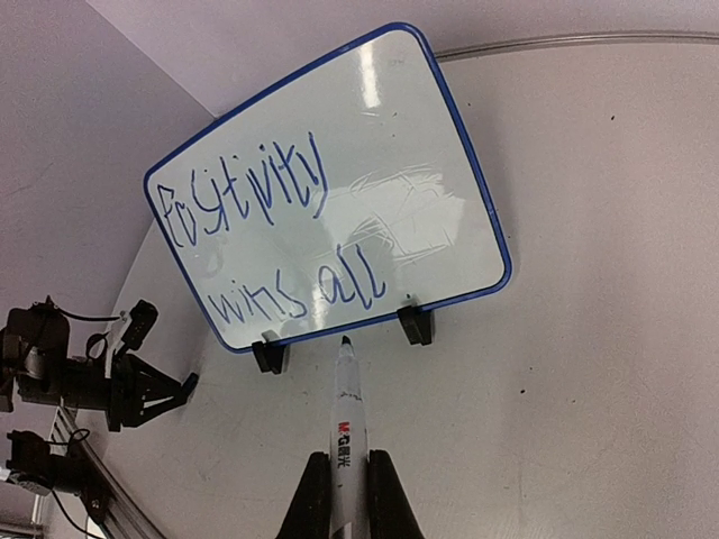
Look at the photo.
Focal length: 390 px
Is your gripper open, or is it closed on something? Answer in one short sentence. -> My gripper is closed on a white marker.
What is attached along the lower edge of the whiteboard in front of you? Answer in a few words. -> Two black clip-like supports
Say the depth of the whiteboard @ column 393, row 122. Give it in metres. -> 0.250
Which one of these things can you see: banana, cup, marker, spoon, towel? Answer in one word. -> Marker
